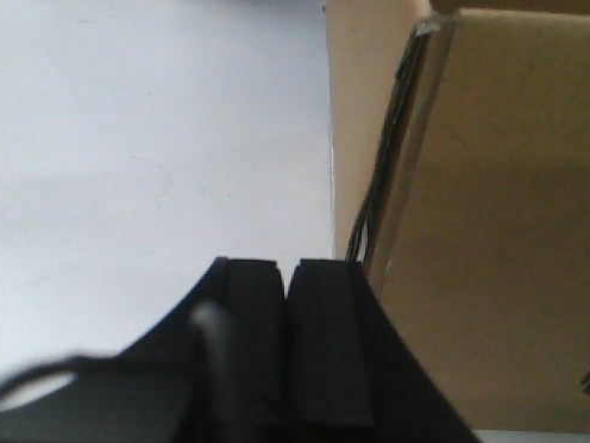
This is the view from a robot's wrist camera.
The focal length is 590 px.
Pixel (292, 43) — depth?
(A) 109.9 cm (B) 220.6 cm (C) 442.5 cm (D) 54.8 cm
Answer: (D) 54.8 cm
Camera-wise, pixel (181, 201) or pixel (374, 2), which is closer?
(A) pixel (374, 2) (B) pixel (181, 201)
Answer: (A) pixel (374, 2)
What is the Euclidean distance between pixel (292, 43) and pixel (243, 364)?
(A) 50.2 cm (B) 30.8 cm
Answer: (A) 50.2 cm
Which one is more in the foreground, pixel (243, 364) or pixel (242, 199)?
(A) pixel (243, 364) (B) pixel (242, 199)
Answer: (A) pixel (243, 364)
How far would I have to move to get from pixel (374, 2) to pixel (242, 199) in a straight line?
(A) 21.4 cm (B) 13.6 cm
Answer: (A) 21.4 cm
